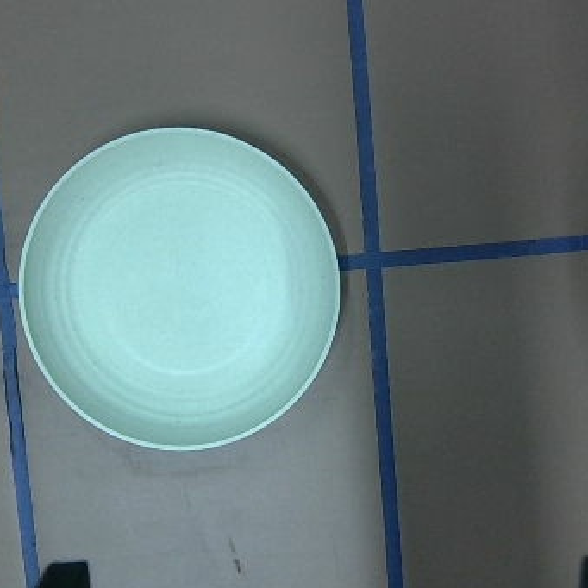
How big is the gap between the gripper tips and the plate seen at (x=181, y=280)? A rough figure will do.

About 37 centimeters.

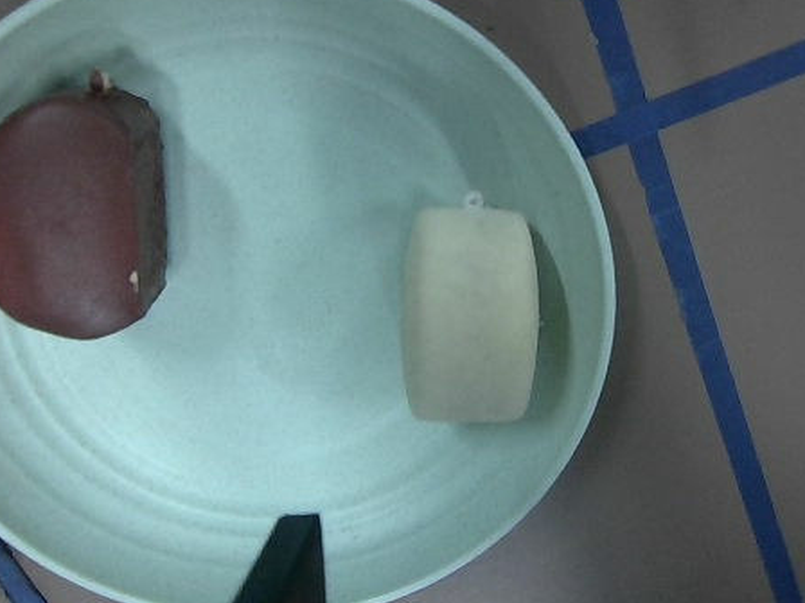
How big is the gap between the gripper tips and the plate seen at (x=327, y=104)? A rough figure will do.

About 14 centimeters.

